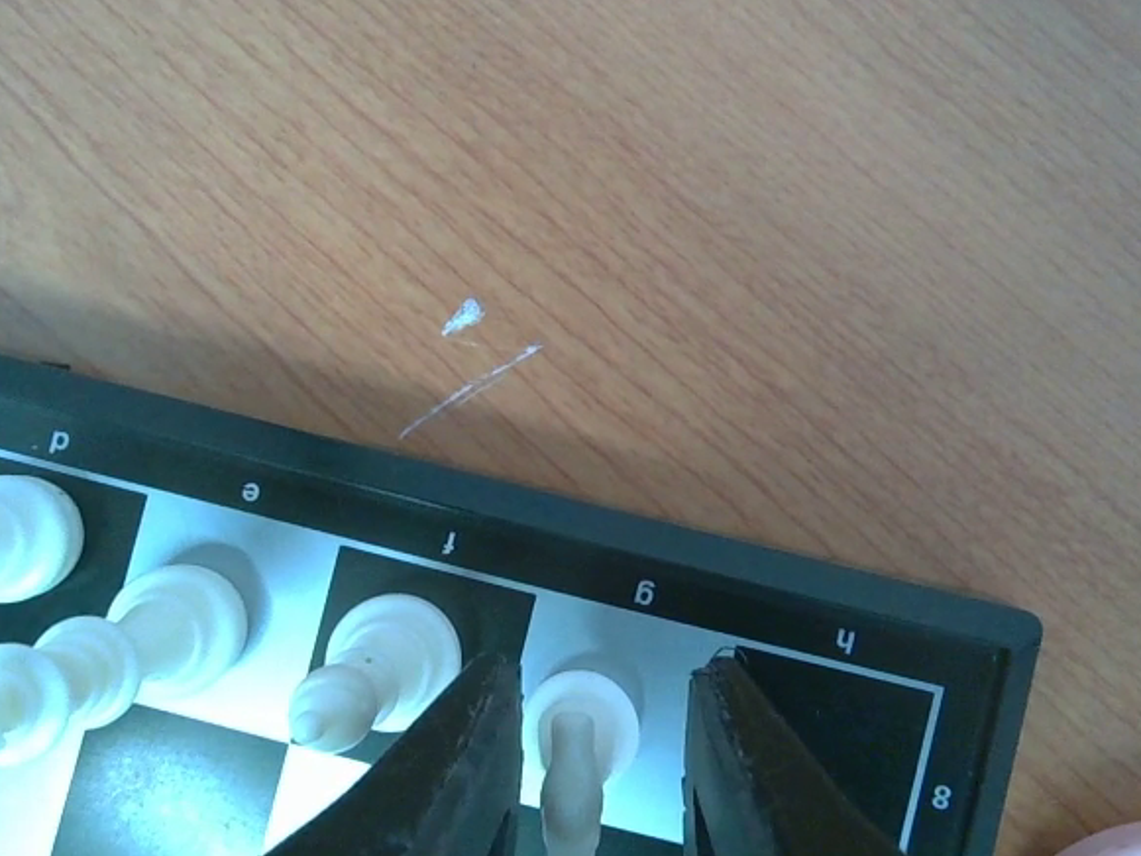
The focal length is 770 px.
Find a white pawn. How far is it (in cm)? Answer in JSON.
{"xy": [173, 633], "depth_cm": 10.6}
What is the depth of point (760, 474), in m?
0.136
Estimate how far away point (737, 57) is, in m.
0.139
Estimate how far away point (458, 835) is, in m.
0.061
